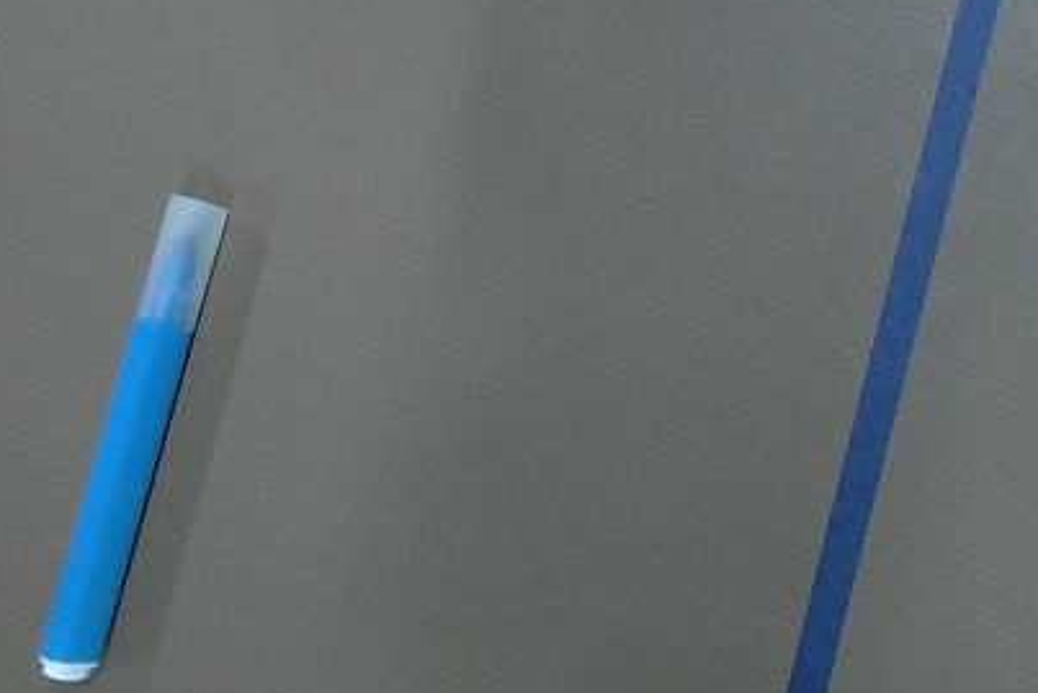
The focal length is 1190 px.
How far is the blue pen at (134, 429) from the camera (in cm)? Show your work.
True size ≈ 13.2 cm
Endpoints: (64, 679), (200, 201)
Size in the image = √((200 - 64)² + (679 - 201)²) = 497 px
Distance = focal length · true size / size in the image = 1190 · 13.2 / 497 = 31.6 cm
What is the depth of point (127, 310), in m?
0.332
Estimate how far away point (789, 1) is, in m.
0.318
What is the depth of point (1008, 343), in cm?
30.5
